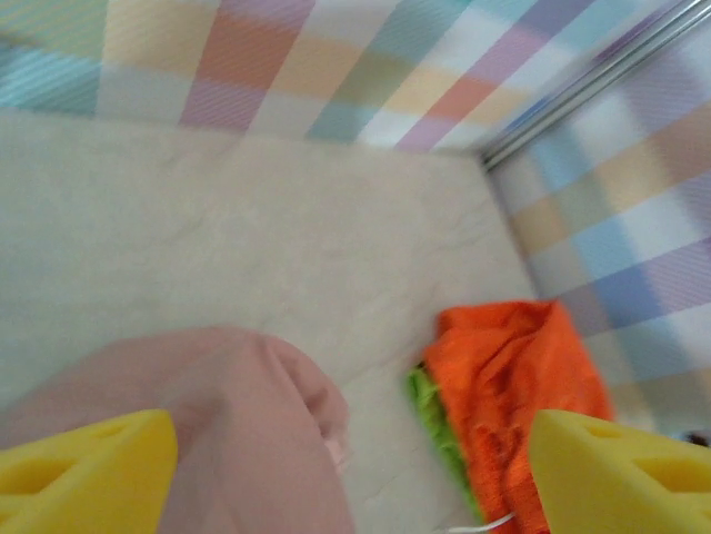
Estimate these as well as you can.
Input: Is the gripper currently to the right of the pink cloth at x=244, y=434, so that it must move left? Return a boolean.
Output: true
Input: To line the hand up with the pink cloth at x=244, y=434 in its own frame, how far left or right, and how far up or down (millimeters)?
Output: left 88 millimeters, down 213 millimeters
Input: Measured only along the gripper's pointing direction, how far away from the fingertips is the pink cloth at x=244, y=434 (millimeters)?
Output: about 200 millimeters
